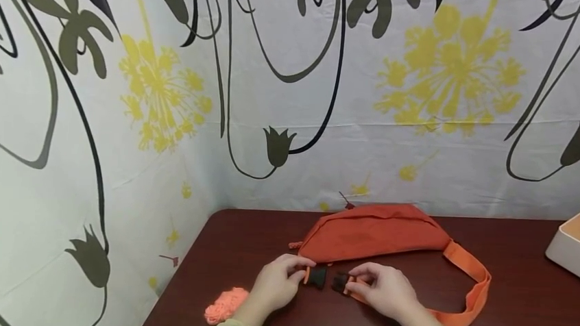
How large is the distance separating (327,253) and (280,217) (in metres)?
0.209

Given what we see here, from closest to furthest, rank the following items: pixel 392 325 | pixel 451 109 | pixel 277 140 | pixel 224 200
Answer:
pixel 392 325, pixel 451 109, pixel 277 140, pixel 224 200

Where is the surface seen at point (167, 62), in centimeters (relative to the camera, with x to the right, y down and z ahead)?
(-23.5, -21.4, 68.8)

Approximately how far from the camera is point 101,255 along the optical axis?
517 millimetres

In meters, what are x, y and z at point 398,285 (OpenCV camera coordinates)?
(0.183, 0.230, 0.521)

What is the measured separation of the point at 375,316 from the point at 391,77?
0.476 meters

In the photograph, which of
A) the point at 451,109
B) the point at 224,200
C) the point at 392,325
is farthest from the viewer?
the point at 224,200

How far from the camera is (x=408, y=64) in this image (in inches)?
22.33

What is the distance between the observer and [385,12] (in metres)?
0.531

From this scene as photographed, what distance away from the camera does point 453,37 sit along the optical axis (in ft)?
1.728

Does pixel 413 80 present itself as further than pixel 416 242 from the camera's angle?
No

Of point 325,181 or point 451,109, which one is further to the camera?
point 325,181

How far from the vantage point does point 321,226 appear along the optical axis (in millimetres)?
704

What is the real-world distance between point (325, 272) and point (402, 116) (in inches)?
14.57

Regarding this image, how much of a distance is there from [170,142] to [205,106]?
11.4 centimetres

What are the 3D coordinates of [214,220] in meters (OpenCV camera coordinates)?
(-0.188, 0.160, 0.828)

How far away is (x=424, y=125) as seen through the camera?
620 mm

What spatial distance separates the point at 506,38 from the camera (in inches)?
20.09

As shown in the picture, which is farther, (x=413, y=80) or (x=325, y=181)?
(x=325, y=181)

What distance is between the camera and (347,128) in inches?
25.96

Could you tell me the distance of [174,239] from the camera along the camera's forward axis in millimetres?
700

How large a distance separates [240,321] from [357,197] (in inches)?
15.86

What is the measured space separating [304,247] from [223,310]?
0.670 ft
